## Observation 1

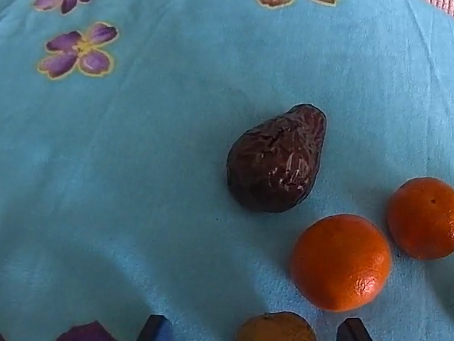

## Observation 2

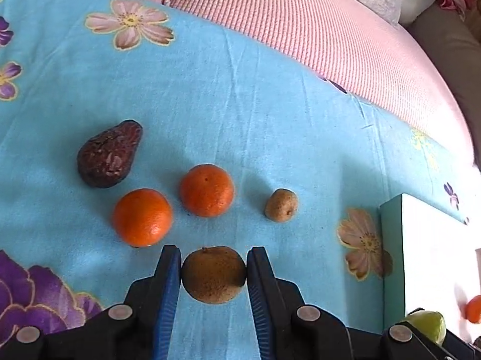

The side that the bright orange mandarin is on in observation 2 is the left.
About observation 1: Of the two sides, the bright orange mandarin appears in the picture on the right.
